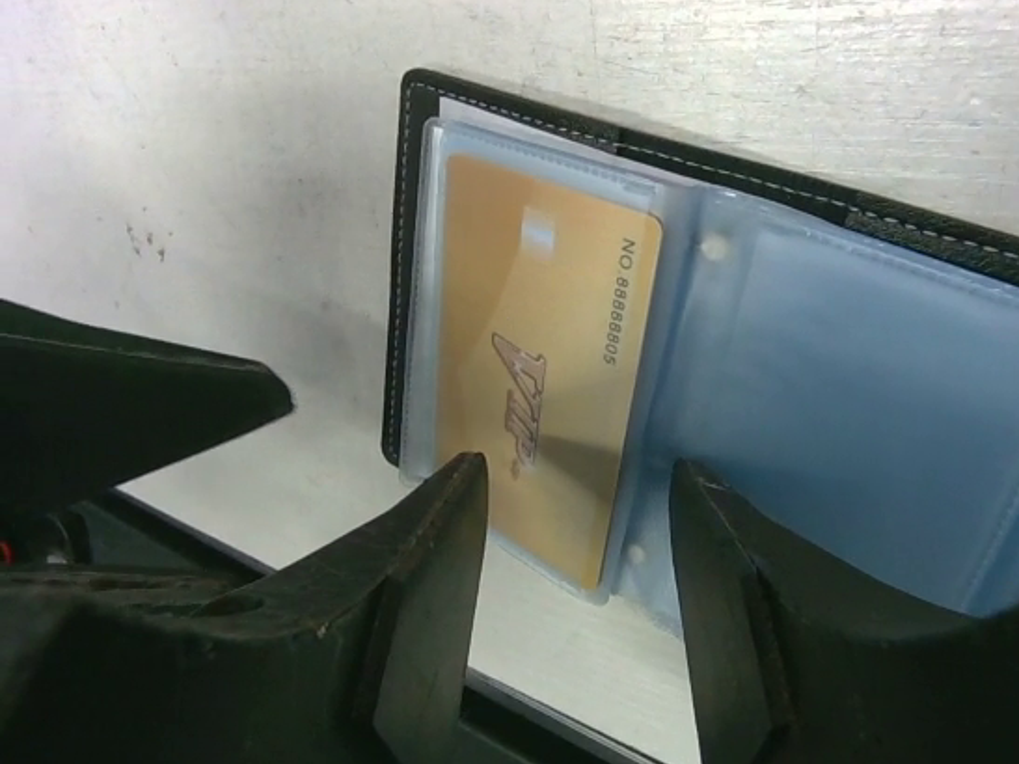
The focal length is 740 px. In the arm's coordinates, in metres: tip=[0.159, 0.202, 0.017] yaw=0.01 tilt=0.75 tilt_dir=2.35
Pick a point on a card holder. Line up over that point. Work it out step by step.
Card holder: pixel (941, 418)
Where the gripper would land: (595, 457)
Offset right in the image ≈ 0.063 m
Offset up in the image ≈ 0.023 m
Image right, in the arm's axes = (cos(yaw), sin(yaw)) = (cos(0.01), sin(0.01)) = (1.000, 0.010)
Image up, in the arm's axes = (-sin(yaw), cos(yaw)) = (-0.010, 1.000)
Move = offset right × image right + offset up × image up = 0.063 × (1.000, 0.010) + 0.023 × (-0.010, 1.000) = (0.063, 0.024) m
New position = tip + move = (0.159, 0.202) + (0.063, 0.024) = (0.222, 0.226) m
Length of the move = √(0.063² + 0.024²) = 0.067 m
Already lined up (within 0.02 m)? 0.067 ≥ 0.02, so no
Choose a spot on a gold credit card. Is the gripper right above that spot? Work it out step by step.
Gold credit card: pixel (548, 263)
Where the gripper would land: (595, 457)
Offset right in the image ≈ -0.011 m
Offset up in the image ≈ 0.040 m
Image right, in the arm's axes = (cos(yaw), sin(yaw)) = (cos(0.01), sin(0.01)) = (1.000, 0.010)
Image up, in the arm's axes = (-sin(yaw), cos(yaw)) = (-0.010, 1.000)
Move = offset right × image right + offset up × image up = -0.011 × (1.000, 0.010) + 0.040 × (-0.010, 1.000) = (-0.011, 0.040) m
New position = tip + move = (0.159, 0.202) + (-0.011, 0.040) = (0.148, 0.242) m
Length of the move = √((-0.011)² + 0.040²) = 0.041 m
Lined up (within 0.02 m)? 0.041 ≥ 0.02, so no
